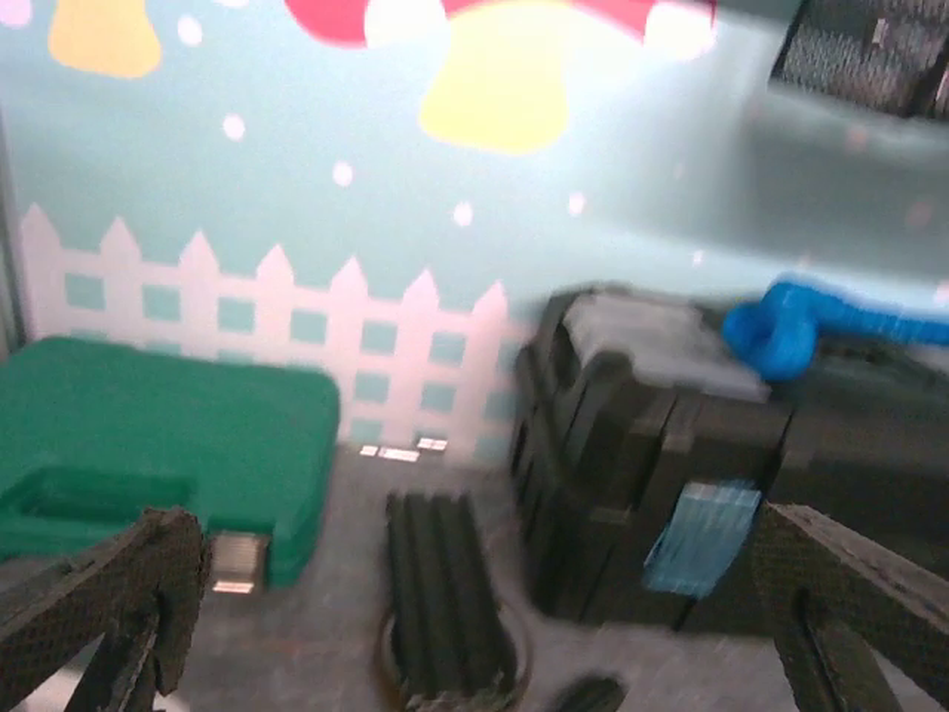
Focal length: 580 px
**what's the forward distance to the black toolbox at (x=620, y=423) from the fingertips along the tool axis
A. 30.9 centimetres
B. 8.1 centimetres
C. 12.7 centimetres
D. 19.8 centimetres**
D. 19.8 centimetres

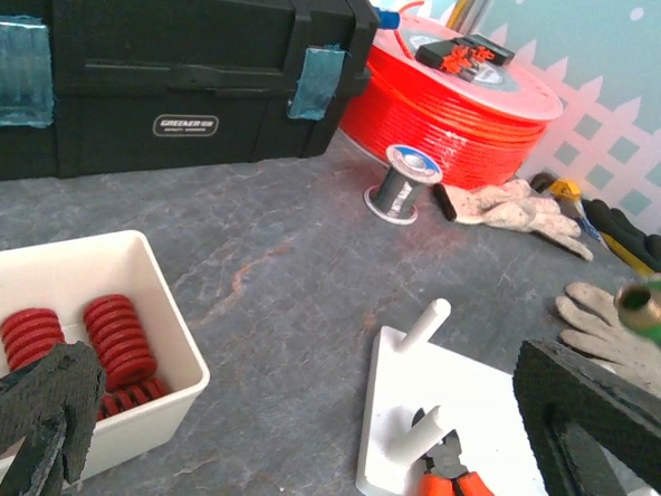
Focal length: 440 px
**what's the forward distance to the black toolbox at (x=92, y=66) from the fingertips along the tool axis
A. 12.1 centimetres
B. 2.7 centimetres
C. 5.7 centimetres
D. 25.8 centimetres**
D. 25.8 centimetres

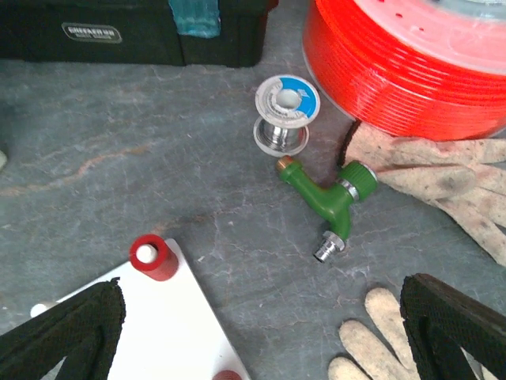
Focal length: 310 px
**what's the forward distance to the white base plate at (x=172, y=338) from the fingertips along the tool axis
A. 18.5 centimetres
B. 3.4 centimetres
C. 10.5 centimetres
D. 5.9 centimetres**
C. 10.5 centimetres

